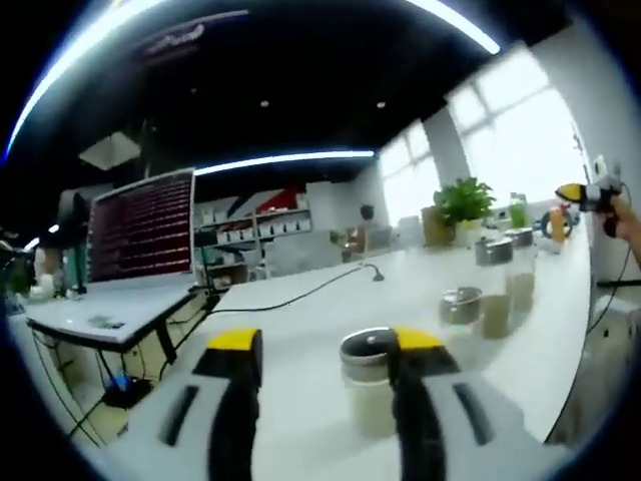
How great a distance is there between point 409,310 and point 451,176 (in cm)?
307.2

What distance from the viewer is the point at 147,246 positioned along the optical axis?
0.995ft

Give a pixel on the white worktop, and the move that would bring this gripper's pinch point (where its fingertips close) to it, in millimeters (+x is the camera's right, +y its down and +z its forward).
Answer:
(300, 321), offset (-51, 128, 292)

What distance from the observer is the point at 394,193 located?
167.42 inches

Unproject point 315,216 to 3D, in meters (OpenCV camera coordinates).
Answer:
(-0.275, -0.537, 5.558)

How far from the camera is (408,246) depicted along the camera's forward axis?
1.14m

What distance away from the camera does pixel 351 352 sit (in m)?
0.12

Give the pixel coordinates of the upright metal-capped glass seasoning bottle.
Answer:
(369, 386)

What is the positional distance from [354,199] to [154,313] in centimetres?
595.8

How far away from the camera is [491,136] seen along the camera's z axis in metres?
1.77

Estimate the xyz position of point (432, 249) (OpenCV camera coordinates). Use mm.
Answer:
(607, 68, 1089)

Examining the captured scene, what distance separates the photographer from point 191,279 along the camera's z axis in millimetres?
313

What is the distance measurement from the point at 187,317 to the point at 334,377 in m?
3.55

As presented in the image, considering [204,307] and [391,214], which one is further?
[391,214]

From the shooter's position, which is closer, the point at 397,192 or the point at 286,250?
the point at 286,250

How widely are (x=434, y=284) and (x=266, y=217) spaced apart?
5.20 m

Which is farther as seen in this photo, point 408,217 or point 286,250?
point 286,250

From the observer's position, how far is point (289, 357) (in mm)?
268

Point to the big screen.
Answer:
[141, 228]

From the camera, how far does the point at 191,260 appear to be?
1.060 feet
